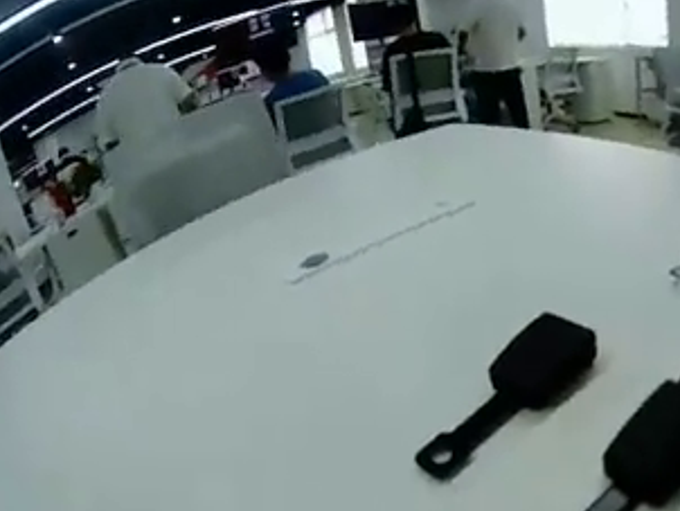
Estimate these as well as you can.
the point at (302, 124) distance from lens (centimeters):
217.9
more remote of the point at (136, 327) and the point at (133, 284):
point at (133, 284)
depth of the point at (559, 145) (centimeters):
84.5
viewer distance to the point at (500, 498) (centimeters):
23.1
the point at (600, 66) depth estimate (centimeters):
375.6
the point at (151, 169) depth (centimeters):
115.8
